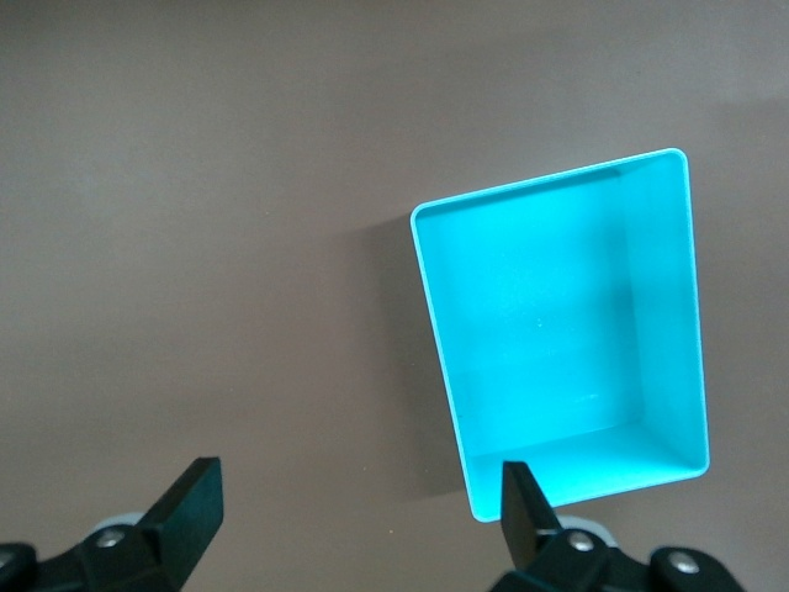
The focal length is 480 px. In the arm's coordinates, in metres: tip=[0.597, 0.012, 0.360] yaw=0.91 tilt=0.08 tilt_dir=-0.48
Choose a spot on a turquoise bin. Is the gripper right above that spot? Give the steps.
Turquoise bin: pixel (560, 276)
Where the gripper would land: (379, 288)
Error right in the picture ≈ 0.198 m
Error up in the picture ≈ 0.009 m
Picture right, in the arm's axes = (cos(yaw), sin(yaw)) = (cos(0.91), sin(0.91)) = (0.614, 0.790)
Picture up, in the arm's axes = (-sin(yaw), cos(yaw)) = (-0.790, 0.614)
Move = error right × picture right + error up × picture up = 0.198 × (0.614, 0.790) + 0.009 × (-0.790, 0.614) = (0.114, 0.162) m
New position = tip + move = (0.597, 0.012) + (0.114, 0.162) = (0.711, 0.174) m
Length of the move = √(0.114² + 0.162²) = 0.198 m
Lined up (within 0.02 m)? 0.198 ≥ 0.02, so no
